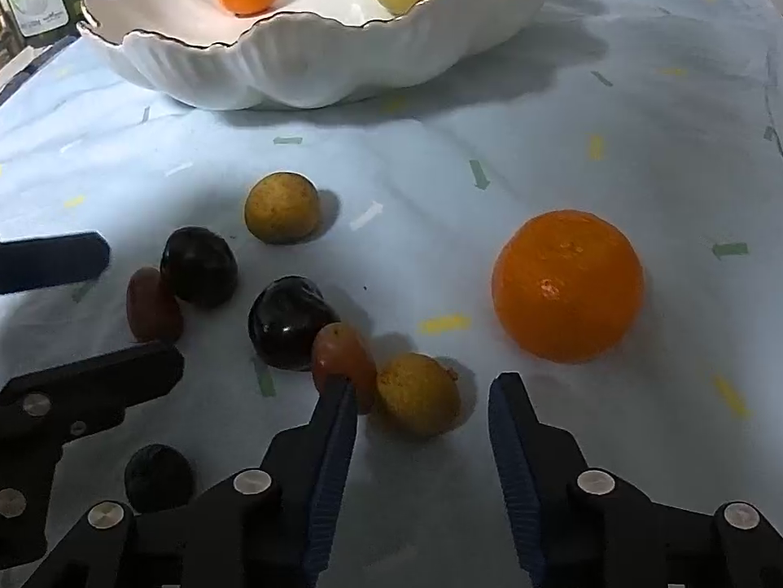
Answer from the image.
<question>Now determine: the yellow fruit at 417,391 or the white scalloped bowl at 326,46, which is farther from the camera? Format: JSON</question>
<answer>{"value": "white scalloped bowl"}</answer>
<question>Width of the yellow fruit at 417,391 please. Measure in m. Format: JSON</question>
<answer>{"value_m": 0.024}</answer>
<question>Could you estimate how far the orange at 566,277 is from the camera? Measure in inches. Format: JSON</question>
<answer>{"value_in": 5.0}</answer>
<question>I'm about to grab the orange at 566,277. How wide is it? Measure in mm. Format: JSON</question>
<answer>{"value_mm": 42}</answer>
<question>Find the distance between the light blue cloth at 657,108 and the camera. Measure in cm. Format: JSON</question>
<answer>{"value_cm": 22.3}</answer>
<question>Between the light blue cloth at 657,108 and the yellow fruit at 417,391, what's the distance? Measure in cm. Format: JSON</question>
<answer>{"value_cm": 18.8}</answer>
